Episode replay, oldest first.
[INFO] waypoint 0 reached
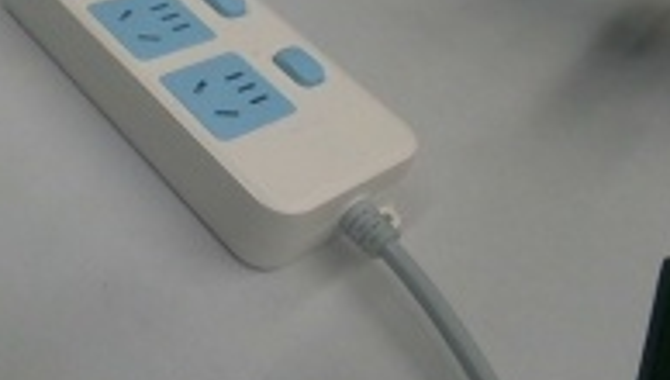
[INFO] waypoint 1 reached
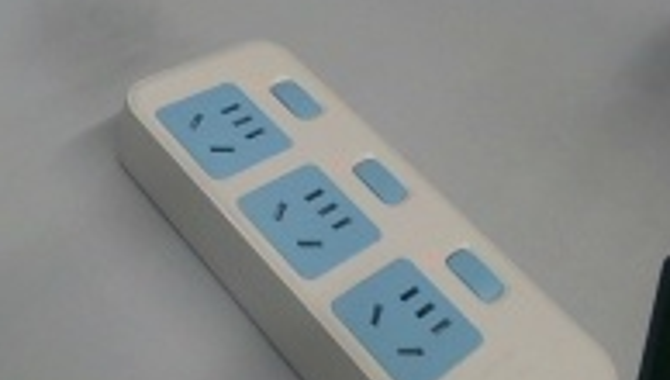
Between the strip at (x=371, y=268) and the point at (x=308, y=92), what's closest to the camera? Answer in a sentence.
Between the point at (x=308, y=92) and the strip at (x=371, y=268), the nearer to the camera turns out to be the strip at (x=371, y=268).
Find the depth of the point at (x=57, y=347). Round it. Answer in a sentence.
Along the camera's viewing axis, the point at (x=57, y=347) is 21cm out.
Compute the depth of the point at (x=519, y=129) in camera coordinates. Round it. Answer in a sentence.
The z-distance from the camera to the point at (x=519, y=129) is 34cm.
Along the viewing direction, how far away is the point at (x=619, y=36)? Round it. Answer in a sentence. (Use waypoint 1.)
The camera sees the point at (x=619, y=36) at a depth of 42cm.
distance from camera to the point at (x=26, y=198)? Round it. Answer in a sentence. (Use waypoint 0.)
The point at (x=26, y=198) sits 22cm from the camera.
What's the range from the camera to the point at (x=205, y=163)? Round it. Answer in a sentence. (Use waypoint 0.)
Looking through the camera, the point at (x=205, y=163) is about 23cm away.
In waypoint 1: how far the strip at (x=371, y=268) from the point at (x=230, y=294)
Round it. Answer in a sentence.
Between the strip at (x=371, y=268) and the point at (x=230, y=294), the distance is 5cm.
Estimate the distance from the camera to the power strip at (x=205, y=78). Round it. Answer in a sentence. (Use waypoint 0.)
The camera sees the power strip at (x=205, y=78) at a depth of 24cm.
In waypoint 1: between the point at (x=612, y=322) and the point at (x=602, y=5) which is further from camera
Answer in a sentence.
In terms of distance to the camera, between the point at (x=612, y=322) and the point at (x=602, y=5) the larger belongs to the point at (x=602, y=5).
